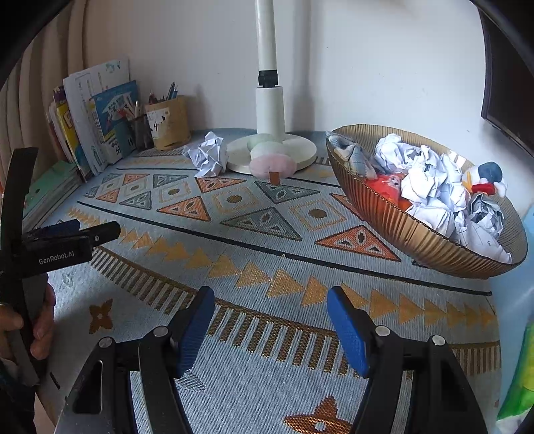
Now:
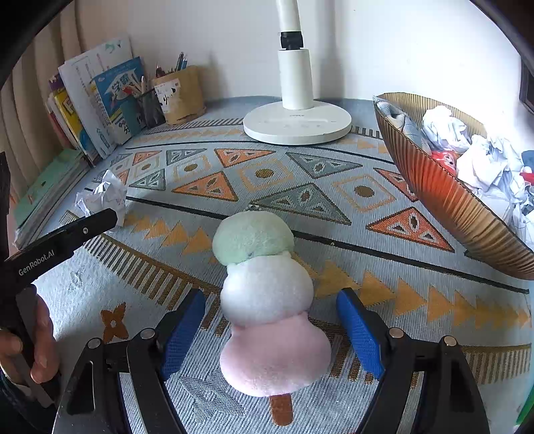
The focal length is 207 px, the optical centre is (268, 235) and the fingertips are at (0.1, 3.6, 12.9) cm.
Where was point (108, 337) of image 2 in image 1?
[96, 328]
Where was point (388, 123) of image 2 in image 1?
[336, 154]
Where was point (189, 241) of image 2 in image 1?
[169, 251]
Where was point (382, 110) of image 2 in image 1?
[332, 143]
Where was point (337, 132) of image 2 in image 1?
[303, 162]
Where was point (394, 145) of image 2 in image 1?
[341, 174]
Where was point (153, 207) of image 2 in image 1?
[140, 223]
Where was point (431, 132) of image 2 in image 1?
[381, 158]
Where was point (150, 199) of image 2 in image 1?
[137, 216]
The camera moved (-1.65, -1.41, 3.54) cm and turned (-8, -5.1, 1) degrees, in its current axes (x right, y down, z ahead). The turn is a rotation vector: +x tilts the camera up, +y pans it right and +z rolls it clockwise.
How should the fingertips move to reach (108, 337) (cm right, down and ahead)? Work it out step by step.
In image 1: (96, 328)
Lens distortion: noticeable, but triangulation still works here
Corrected for the turn = (96, 328) rotated by (8, 5.1, -1) degrees = (134, 293)
Shift in y = 293 - 337 = -44 px
Pixels from centre = 293 - 235 = 58 px
Depth = (focal length · move down - pixels from centre · move ahead) / shift = (207 · (-1.41) - 58 · 3.54) / (-44) = (-291.87 - 205.32) / (-44) = -497.19 / (-44) = 11.3 cm
Right of the camera ≈ -12.8 cm
Down from the camera ≈ 8.2 cm
From the fingertips = (right, down, depth) - fingertips = (-12.8, 8.2, 11.3) - (0.1, 3.6, 12.9) = (-12.9, 4.6, -1.6) cm
Would the fingertips close on that exact spot? no
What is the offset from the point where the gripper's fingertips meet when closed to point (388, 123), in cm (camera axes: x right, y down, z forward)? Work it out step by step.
In image 1: (336, 154)
Lens distortion: too large to triangulate
Depth by eye ≈ 11.0 cm
Right of the camera ≈ 8.4 cm
Down from the camera ≈ -7.8 cm
From the fingertips = (right, down, depth) - fingertips = (8.4, -7.8, 11.0) - (0.1, 3.6, 12.9) = (8.3, -11.4, -1.9) cm
Would the fingertips close on that exact spot? no
